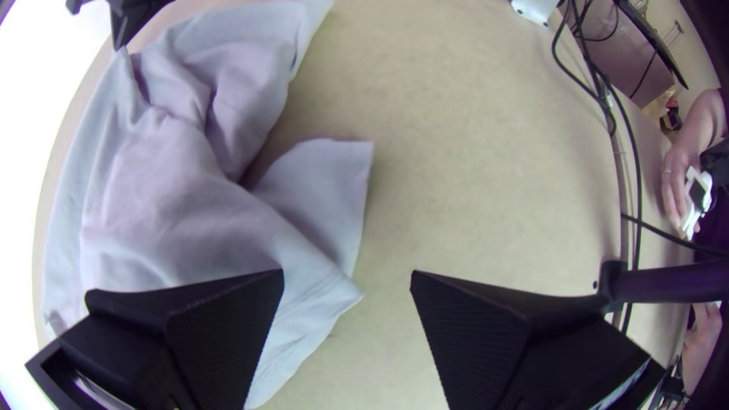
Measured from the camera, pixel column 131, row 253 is 8 cm away.
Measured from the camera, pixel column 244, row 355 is 8 cm away.
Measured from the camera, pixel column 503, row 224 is 15 cm away.
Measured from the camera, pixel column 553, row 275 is 14 cm away.
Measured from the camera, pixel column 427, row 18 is 19 cm away.
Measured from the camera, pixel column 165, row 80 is 15 cm away.
